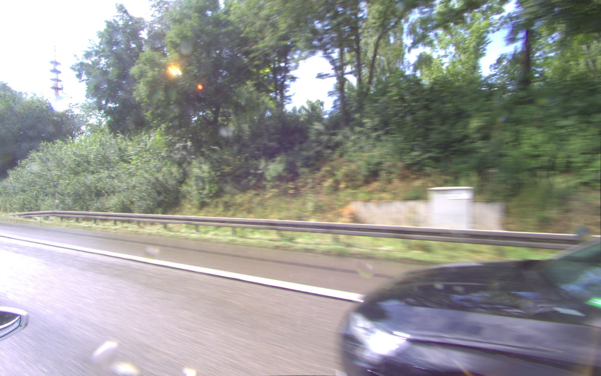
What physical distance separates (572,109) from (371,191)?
7.21 meters

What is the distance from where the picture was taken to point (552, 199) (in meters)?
8.92

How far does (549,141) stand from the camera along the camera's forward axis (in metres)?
10.0

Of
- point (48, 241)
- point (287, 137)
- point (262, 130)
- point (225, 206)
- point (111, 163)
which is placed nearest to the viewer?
point (48, 241)

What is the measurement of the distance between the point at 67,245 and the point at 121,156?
14.1m

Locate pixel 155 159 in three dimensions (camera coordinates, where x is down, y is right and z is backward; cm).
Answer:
(-219, -972, -2050)

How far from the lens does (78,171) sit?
24636mm

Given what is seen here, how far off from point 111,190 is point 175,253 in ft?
51.6

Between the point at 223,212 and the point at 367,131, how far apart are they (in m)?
8.19

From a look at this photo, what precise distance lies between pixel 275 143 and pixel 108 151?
13.1 meters

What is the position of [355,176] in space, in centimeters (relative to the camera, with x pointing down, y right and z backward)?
(-71, 244, -1361)

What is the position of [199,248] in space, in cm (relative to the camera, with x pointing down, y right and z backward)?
(155, -301, -914)

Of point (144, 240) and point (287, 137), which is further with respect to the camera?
point (287, 137)

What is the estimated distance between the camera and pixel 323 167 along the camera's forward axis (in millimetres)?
15190

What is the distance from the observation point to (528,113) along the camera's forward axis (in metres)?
11.9

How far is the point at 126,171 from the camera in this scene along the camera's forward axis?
65.9 feet

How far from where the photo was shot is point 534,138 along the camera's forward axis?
10.0m

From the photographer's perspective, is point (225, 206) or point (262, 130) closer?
point (225, 206)

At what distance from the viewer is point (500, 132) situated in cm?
1078

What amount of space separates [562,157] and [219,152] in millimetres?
15636

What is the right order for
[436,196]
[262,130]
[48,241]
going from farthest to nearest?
[262,130] → [48,241] → [436,196]

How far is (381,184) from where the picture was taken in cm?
1245

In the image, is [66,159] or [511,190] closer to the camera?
[511,190]
